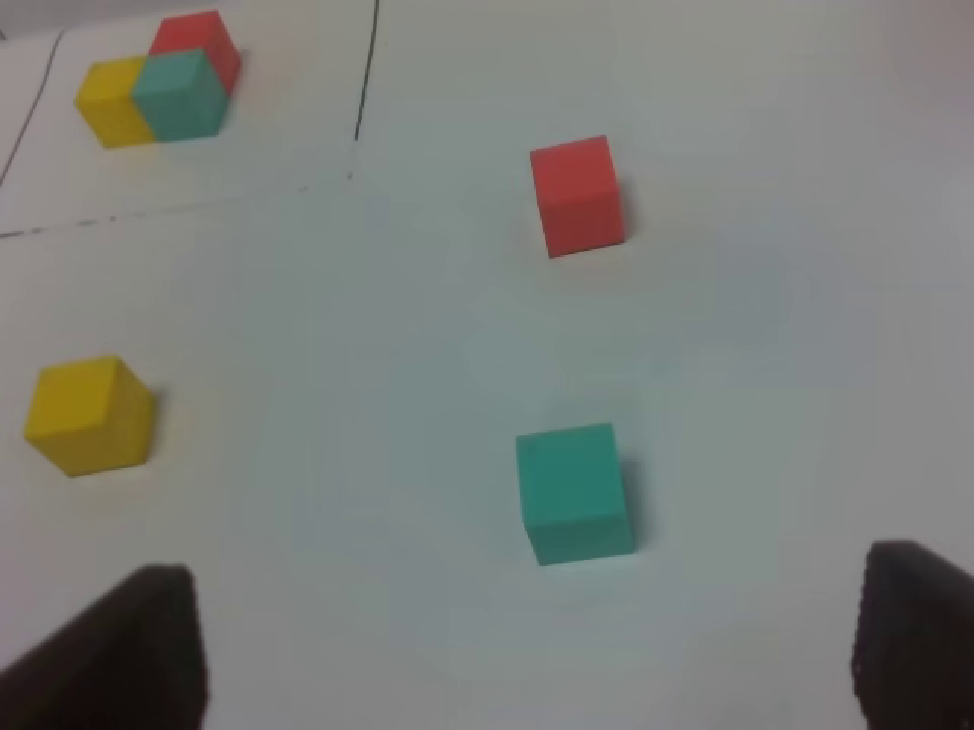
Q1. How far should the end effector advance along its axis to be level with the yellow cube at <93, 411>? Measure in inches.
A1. 10.9 in along the approach axis.

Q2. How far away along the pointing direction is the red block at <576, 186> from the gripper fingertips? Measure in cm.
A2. Still 35.1 cm.

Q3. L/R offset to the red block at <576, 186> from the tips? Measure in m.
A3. From here, 0.042 m to the right.

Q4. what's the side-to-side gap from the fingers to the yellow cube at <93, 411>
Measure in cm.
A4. Best guess: 17.8 cm to the left.

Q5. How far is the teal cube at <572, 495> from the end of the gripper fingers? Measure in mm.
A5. approx 232 mm

